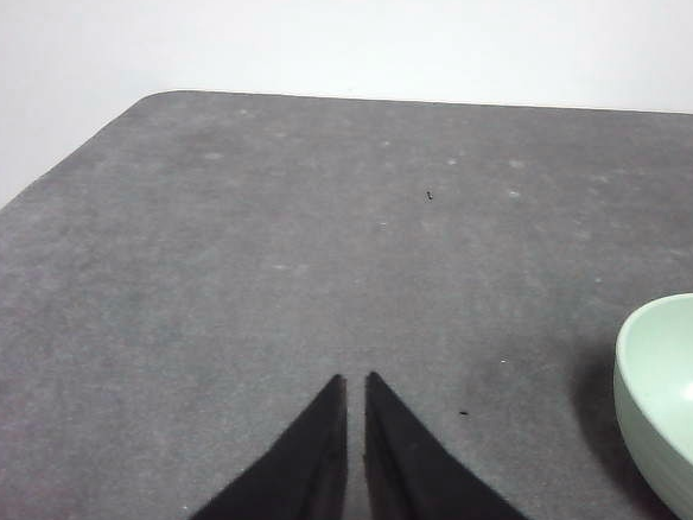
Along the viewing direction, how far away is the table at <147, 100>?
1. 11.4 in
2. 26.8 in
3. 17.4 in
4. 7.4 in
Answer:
2. 26.8 in
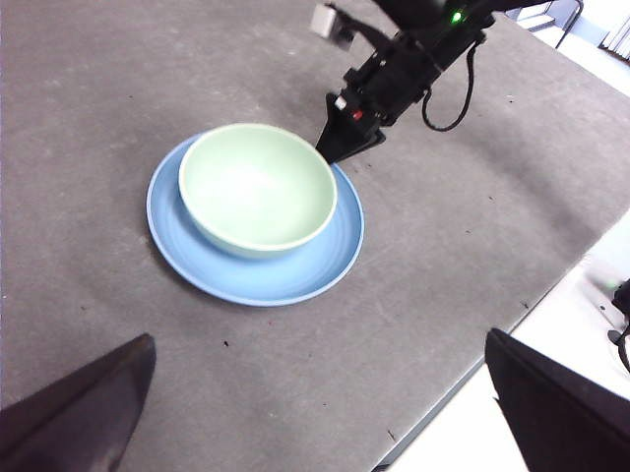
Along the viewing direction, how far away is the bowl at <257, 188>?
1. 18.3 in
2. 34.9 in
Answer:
1. 18.3 in
